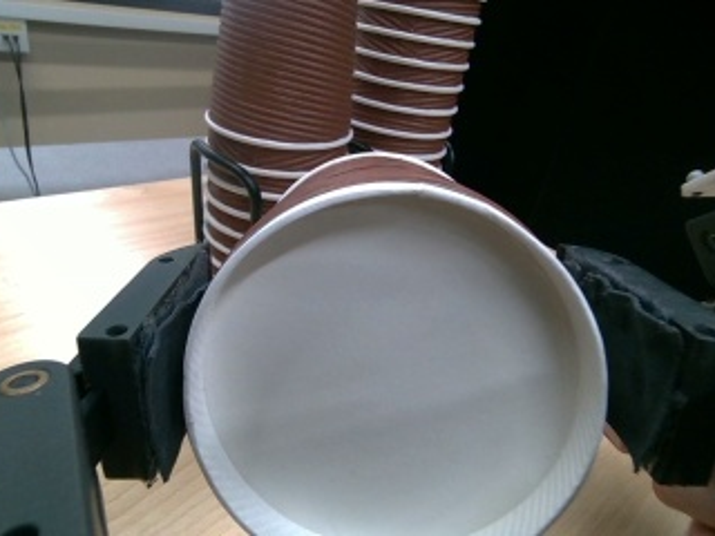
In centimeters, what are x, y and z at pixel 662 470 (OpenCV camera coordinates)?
(4.7, 3.1, 7.6)

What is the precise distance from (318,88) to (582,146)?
421 mm

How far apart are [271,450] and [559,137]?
1.939 feet

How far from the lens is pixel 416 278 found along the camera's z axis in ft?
0.256

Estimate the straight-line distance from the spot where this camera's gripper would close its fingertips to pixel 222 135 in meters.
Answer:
0.189

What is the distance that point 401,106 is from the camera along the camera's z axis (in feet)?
1.056

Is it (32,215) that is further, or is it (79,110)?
(79,110)

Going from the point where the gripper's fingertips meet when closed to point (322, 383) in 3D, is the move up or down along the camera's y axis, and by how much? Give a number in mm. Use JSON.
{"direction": "down", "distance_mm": 17}

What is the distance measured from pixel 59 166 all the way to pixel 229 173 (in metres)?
2.053

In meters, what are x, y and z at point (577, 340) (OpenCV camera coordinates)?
(0.035, 0.012, 0.080)

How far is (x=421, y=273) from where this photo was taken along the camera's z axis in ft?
0.255

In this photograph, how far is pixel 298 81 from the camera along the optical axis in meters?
0.249

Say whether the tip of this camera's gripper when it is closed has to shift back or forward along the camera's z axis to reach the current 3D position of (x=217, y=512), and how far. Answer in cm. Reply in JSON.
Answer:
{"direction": "forward", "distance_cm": 11.3}

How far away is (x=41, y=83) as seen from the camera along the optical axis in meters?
1.358

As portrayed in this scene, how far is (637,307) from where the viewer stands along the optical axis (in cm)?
8.0

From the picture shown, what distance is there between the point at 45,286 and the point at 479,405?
360 millimetres

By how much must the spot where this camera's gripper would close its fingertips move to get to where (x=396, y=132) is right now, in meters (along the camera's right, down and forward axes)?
(0.022, -0.093, 0.217)

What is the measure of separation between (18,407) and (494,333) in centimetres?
6.9

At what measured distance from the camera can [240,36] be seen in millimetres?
242

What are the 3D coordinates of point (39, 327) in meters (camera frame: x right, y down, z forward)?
(-0.210, 0.039, 0.307)

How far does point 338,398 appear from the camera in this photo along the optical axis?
8.2 centimetres

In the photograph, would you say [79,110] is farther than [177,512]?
Yes

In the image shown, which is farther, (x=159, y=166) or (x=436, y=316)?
(x=159, y=166)

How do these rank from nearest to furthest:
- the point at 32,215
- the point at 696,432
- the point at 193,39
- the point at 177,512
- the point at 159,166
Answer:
the point at 696,432 → the point at 177,512 → the point at 32,215 → the point at 193,39 → the point at 159,166

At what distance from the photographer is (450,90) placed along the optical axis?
1.074ft

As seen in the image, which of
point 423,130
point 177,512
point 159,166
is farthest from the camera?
point 159,166
